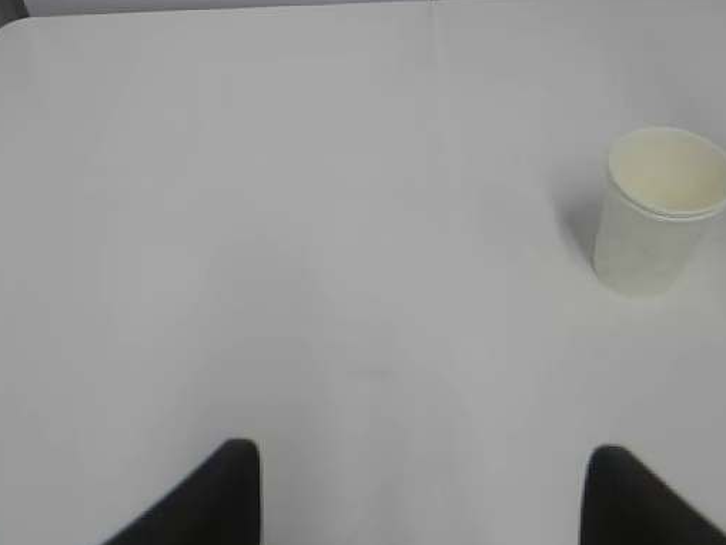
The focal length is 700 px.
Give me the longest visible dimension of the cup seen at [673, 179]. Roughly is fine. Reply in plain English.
around 0.10m

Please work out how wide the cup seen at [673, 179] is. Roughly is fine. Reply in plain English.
Around 0.06m across.

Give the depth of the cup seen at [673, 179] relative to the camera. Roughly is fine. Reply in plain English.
Maybe 0.42m.

